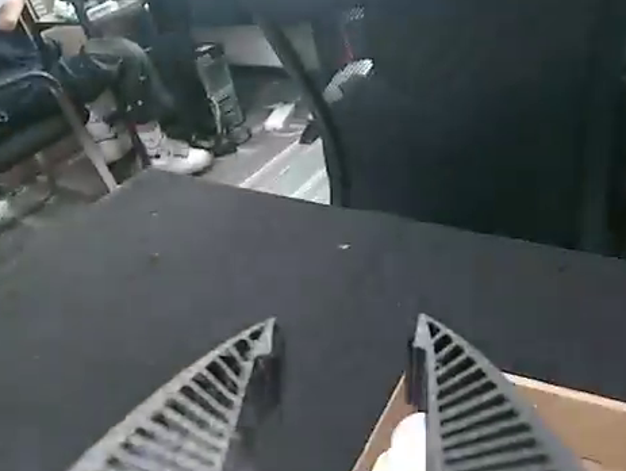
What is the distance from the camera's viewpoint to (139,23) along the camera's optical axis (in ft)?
6.956

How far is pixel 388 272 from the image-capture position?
0.481 m

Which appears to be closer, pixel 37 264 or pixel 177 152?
pixel 37 264

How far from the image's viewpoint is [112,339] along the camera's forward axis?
50.2 centimetres

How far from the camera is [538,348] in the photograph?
396 millimetres

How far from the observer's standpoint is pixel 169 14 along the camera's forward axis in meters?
2.206

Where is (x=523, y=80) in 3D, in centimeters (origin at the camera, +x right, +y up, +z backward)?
(21.3, 15.6, -61.1)

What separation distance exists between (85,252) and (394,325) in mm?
324

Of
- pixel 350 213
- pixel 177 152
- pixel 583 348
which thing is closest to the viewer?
pixel 583 348

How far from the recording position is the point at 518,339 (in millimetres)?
405

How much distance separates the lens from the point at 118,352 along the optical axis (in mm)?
488

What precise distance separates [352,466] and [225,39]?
2.243m

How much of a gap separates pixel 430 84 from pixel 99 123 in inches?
65.23

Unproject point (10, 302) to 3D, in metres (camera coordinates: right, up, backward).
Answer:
(-0.275, -0.061, -0.570)

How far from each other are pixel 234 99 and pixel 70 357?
1912 millimetres

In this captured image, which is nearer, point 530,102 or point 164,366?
point 164,366

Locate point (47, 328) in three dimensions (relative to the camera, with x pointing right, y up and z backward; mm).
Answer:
(-224, -78, -531)

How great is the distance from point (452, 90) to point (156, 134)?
1665mm

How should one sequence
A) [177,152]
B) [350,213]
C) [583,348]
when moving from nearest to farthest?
[583,348], [350,213], [177,152]

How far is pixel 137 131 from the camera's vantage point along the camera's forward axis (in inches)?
82.89

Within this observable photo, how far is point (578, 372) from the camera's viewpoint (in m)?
0.376

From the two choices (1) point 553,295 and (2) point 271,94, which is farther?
(2) point 271,94

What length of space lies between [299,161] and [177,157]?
0.439m
